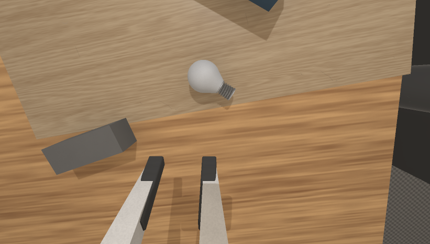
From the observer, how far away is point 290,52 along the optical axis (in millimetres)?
182

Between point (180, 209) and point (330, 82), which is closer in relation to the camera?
point (330, 82)

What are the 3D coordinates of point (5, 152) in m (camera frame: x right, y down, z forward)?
(-0.238, 0.034, 0.210)

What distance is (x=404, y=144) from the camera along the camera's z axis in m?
0.50

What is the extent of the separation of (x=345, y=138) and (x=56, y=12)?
1.048 ft

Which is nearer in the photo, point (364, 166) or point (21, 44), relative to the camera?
point (21, 44)

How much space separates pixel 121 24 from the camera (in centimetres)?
17.7

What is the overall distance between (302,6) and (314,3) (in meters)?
0.01

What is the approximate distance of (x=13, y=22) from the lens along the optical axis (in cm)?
17.8

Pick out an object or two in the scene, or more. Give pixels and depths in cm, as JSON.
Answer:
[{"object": "block", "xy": [90, 146], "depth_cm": 17.4}, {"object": "bulb", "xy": [209, 79], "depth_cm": 16.0}]

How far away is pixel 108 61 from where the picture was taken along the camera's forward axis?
0.608 feet

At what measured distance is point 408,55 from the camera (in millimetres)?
181

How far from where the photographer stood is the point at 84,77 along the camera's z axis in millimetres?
189

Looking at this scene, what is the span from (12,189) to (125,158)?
0.15m

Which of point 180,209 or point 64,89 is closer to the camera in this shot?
point 64,89

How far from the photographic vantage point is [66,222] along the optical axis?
0.763 ft

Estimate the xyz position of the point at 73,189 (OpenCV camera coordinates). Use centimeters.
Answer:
(-16.8, 8.0, 22.1)

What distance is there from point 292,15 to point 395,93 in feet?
0.44
